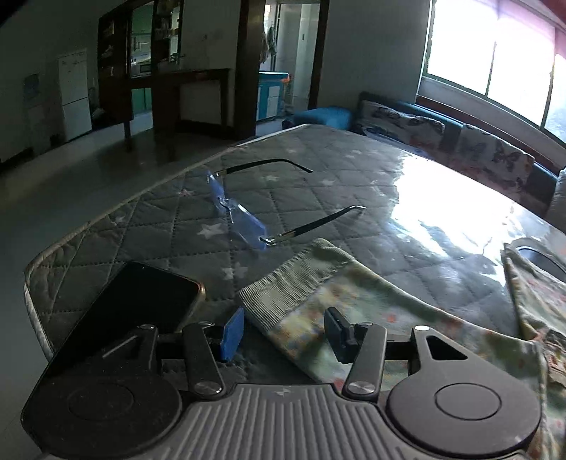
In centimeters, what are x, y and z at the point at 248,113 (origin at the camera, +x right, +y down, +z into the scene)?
(-37.3, -138.5, 243.1)

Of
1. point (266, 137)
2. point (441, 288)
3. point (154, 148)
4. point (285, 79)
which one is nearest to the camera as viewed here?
point (441, 288)

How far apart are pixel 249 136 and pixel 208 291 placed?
2698 mm

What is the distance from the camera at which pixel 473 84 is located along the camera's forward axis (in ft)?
5.57

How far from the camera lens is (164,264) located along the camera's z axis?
207 millimetres

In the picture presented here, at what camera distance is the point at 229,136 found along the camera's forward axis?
2.54 meters

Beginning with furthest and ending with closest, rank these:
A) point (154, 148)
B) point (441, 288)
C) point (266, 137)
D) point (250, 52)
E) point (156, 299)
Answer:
point (154, 148)
point (250, 52)
point (266, 137)
point (441, 288)
point (156, 299)

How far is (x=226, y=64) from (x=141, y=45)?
7.655ft

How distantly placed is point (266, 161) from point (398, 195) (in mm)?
202

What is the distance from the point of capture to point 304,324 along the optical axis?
17.0 centimetres

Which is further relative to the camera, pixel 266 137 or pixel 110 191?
pixel 110 191

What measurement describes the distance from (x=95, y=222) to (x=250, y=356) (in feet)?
0.77

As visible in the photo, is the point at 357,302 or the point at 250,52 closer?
the point at 357,302

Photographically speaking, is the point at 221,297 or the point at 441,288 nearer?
the point at 221,297

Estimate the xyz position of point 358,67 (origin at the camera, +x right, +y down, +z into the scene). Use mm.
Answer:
(564, -1400, 1627)

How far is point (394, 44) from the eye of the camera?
1.40 metres

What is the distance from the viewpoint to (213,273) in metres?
0.21

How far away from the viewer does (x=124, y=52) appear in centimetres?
262.8

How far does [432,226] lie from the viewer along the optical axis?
0.979ft

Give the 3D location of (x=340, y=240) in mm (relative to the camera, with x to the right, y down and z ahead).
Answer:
(53, -8, 252)

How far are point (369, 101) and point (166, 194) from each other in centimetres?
180.5

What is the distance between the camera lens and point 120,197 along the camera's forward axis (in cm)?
168.6

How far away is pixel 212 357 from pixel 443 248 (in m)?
0.28
